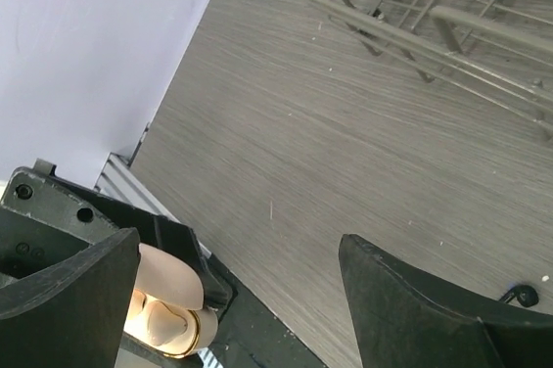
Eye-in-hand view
Question: Tool tip moves 0.1 m along its heading. Still short of the black earbud at (524, 293) afterwards? (Y/N)
Answer: N.

Question: Am I to the right of the black earbud at (524, 293), meaning I should slide left? (Y/N)
Answer: N.

